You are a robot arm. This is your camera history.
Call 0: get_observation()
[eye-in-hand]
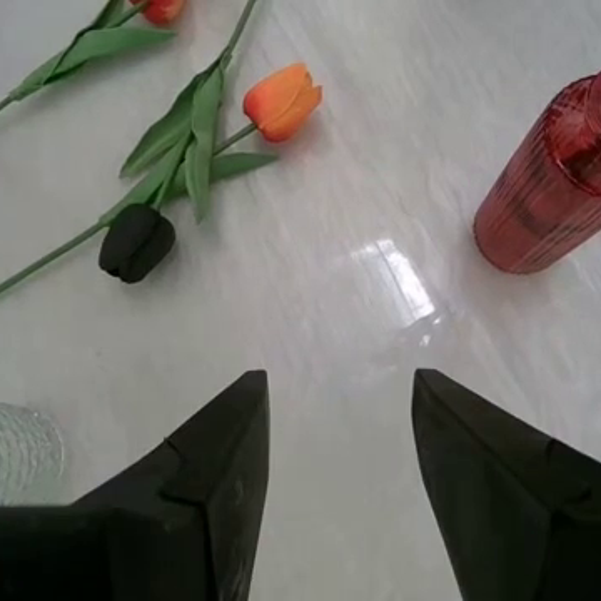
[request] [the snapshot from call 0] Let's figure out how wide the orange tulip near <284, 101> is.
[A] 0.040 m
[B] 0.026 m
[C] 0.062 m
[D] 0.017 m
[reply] A
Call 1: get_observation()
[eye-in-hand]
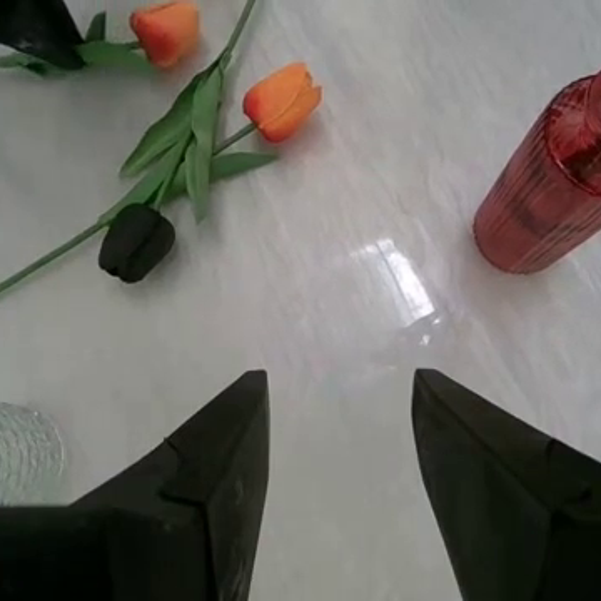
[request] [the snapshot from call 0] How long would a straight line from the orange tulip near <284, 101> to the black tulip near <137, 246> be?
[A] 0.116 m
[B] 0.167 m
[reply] A
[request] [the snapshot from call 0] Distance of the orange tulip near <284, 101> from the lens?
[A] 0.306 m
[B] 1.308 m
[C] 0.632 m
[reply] A
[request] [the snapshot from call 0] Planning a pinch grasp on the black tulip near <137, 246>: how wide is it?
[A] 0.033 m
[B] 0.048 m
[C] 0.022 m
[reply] A
